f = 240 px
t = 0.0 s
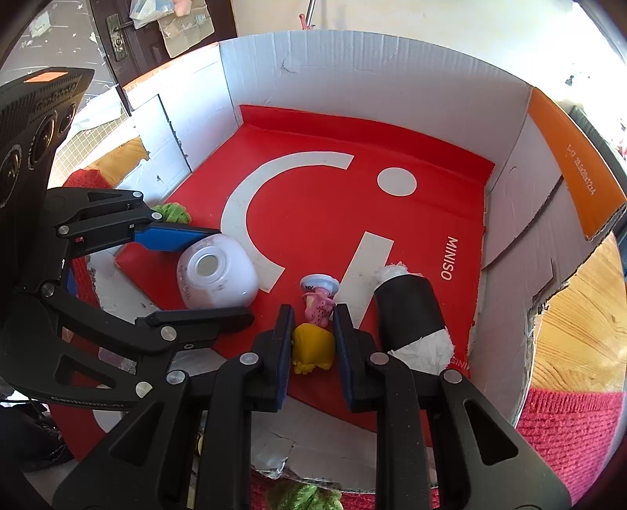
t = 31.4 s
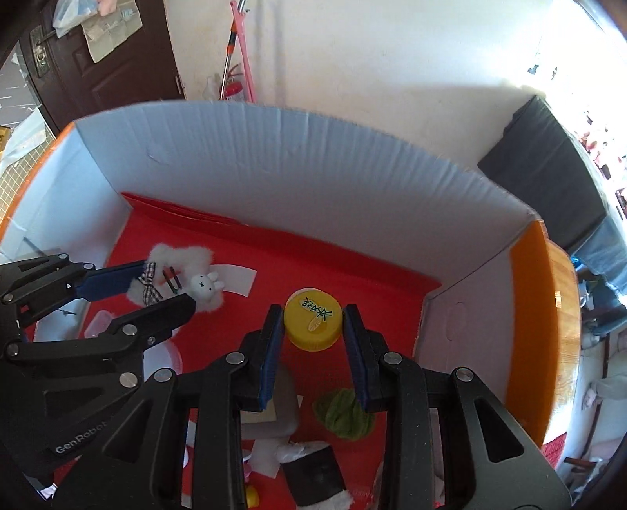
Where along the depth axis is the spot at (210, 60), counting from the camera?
0.840 m.
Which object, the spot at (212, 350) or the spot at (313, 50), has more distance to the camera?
The spot at (313, 50).
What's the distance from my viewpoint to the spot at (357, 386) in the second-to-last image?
0.064 m.
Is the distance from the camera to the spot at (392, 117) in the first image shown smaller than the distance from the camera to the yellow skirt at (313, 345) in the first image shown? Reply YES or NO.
NO.
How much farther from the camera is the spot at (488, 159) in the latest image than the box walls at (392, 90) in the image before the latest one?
0.692 m.
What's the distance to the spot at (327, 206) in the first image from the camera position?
0.168 m.
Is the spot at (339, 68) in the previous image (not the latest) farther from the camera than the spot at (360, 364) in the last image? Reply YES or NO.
YES.
